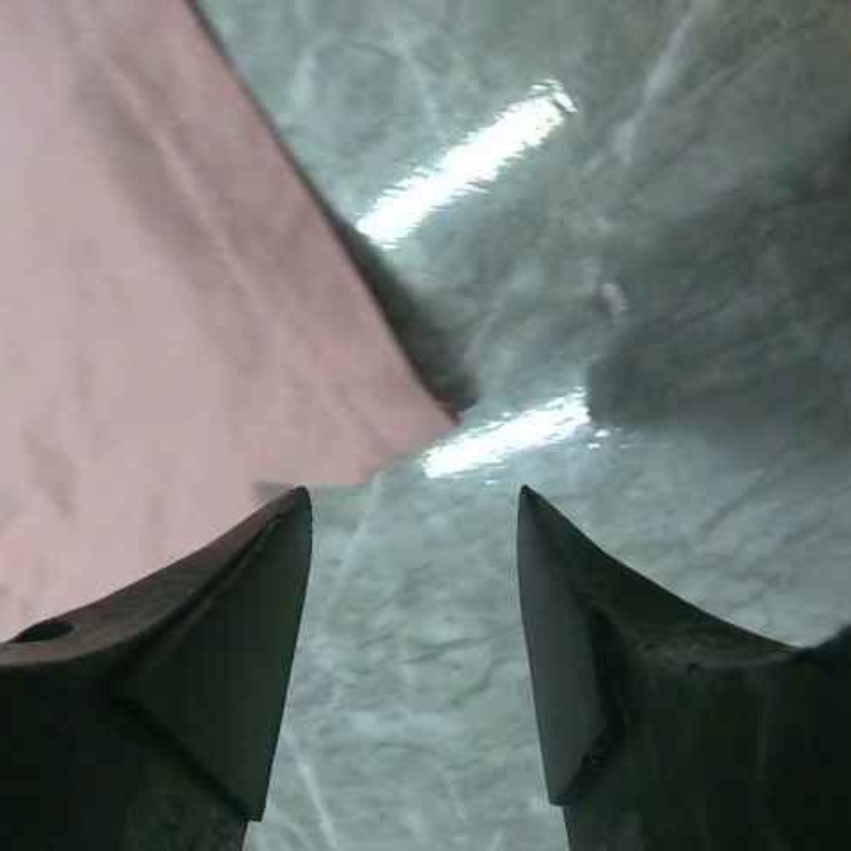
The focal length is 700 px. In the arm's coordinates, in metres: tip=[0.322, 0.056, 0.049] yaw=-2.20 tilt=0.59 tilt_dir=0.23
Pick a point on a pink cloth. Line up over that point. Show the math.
Pink cloth: at (121, 335)
Where the gripper would land: (482, 432)
Gap right in the image ≈ -0.121 m
Gap up in the image ≈ 0.007 m
Image right, in the arm's axes = (cos(yaw), sin(yaw)) = (cos(-2.20), sin(-2.20)) = (-0.589, -0.808)
Image up, in the arm's axes = (-sin(yaw), cos(yaw)) = (0.808, -0.589)
Move = gap right · image right + gap up · image up = -0.121 · (-0.589, -0.808) + 0.007 · (0.808, -0.589) = (0.077, 0.094) m
New position = tip + move = (0.322, 0.056) + (0.077, 0.094) = (0.399, 0.150) m
Distance to move = √(0.077² + 0.094²) = 0.122 m
Lined up before moving (within 0.02 m)? 0.122 ≥ 0.02, so no
